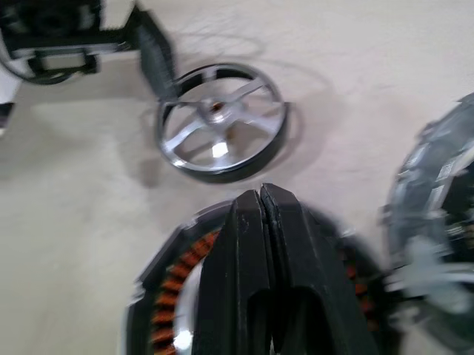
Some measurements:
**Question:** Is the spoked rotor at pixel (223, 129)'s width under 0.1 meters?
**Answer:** Yes.

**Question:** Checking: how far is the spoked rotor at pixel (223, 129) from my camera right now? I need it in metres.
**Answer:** 0.172

